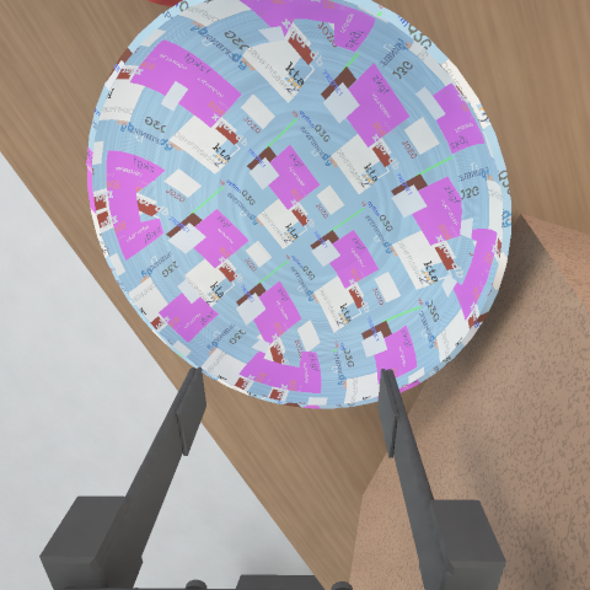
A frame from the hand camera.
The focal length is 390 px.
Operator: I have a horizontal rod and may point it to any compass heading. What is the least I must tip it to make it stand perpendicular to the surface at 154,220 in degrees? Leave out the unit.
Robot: 39
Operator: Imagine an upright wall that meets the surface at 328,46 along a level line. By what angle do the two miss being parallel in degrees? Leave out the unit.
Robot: 46
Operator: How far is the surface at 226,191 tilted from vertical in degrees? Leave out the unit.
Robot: 66
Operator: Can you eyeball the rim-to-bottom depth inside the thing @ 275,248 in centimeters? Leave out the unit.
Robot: 7
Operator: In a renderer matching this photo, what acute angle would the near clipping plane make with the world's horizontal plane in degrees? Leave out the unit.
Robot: 34
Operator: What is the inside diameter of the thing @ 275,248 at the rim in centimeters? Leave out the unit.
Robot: 22
